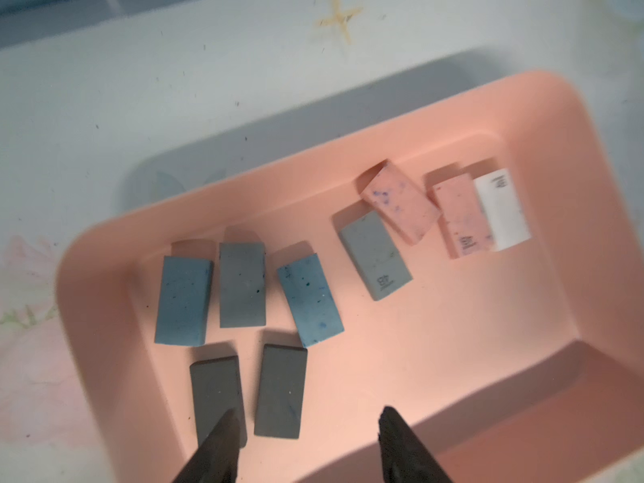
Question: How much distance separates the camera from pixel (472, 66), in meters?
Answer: 0.193 m

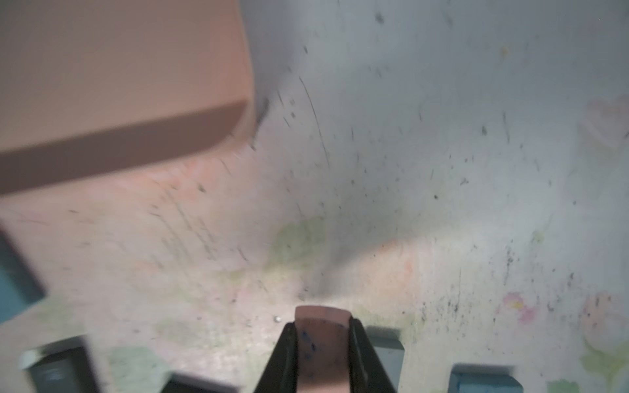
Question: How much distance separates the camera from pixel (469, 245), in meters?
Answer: 0.147 m

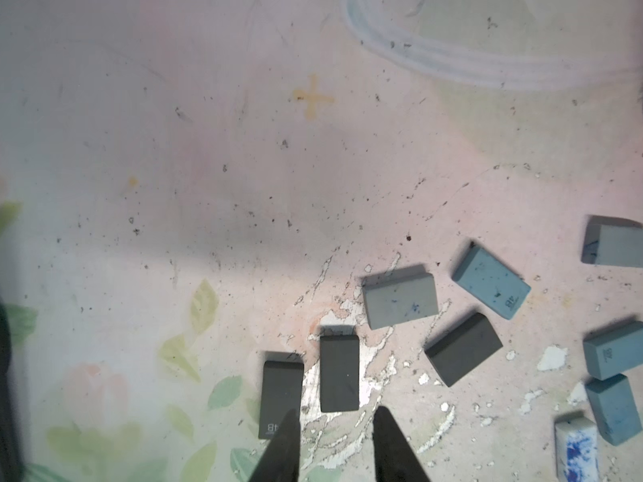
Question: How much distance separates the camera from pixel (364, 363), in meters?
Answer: 0.170 m

